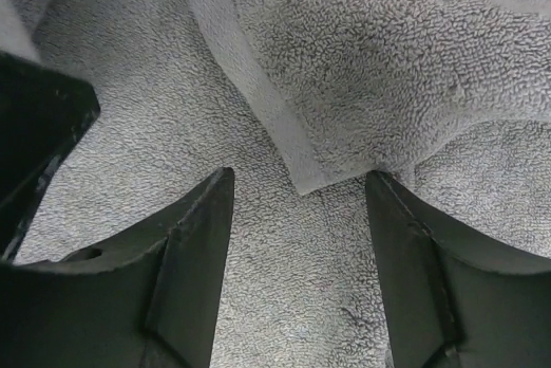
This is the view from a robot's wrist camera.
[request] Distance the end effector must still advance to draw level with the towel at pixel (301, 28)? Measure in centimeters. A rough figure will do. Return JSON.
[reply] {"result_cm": 3}
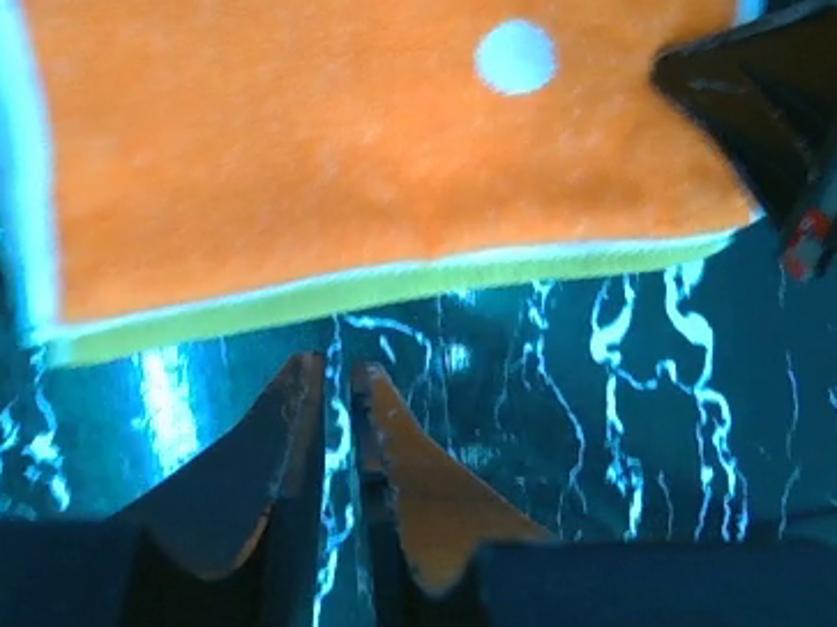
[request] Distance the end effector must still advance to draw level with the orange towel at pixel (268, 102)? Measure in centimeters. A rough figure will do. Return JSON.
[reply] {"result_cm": 13}
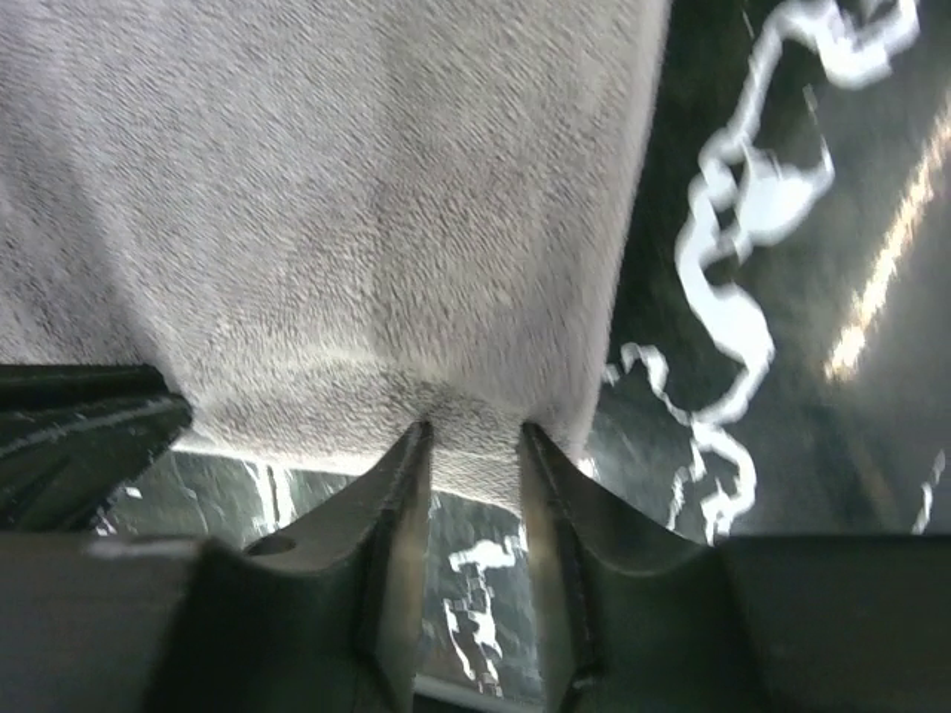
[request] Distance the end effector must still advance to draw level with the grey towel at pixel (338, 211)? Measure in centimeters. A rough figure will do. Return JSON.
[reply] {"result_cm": 3}
